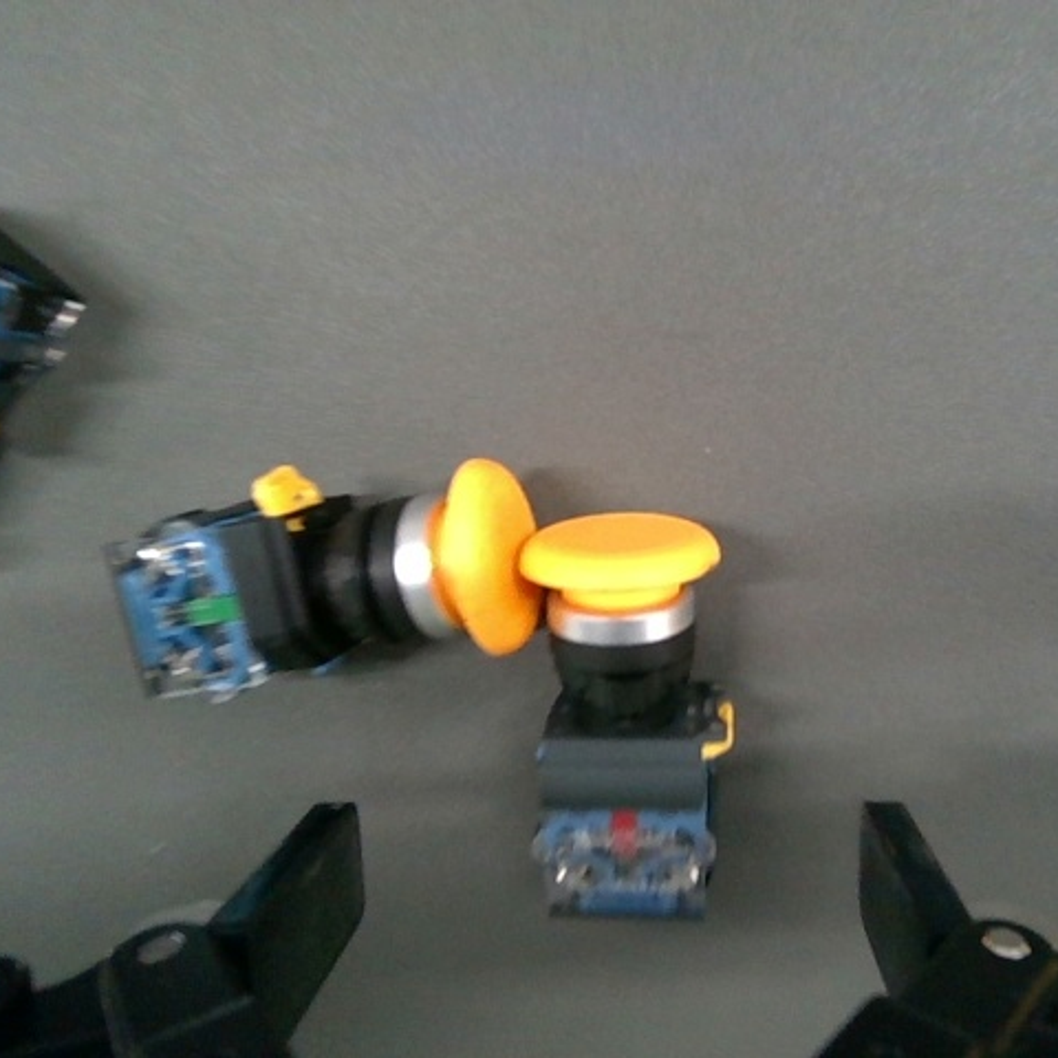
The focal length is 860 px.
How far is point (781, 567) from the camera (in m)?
0.185
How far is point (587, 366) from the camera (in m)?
0.180
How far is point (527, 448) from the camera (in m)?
0.184
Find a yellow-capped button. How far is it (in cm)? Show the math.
Position in the image: (611, 563)
Edge pixels: (521, 562), (717, 562)
Size in the image = 717 - 521 = 196 px
Real size ≈ 3.7 cm
Depth = focal length × real size / size in the image = 860 × 3.7 / 196 = 16.2 cm
